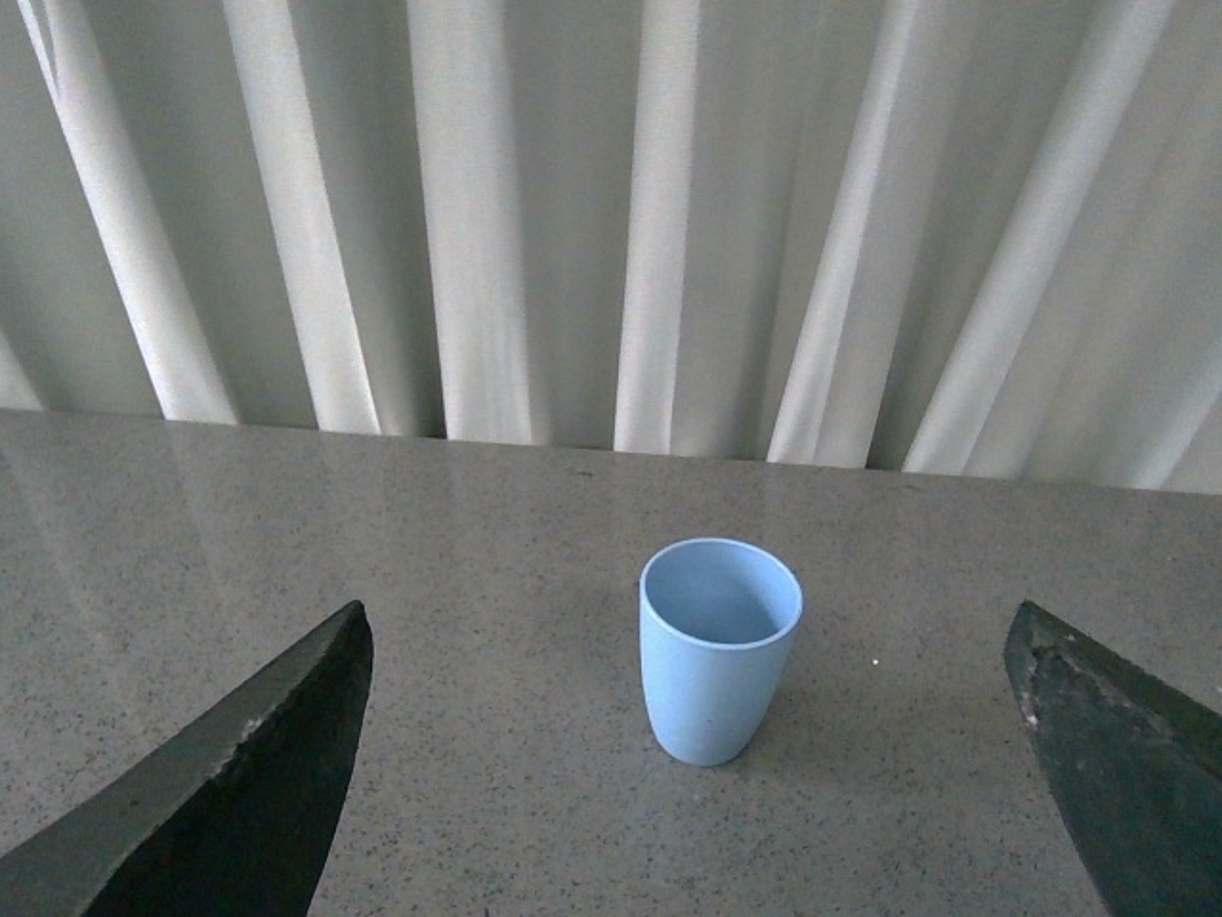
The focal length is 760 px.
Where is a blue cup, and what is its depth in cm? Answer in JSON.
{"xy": [716, 648], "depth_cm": 33.5}
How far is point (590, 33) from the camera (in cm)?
50.9
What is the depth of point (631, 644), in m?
0.475
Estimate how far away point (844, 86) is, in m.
0.513
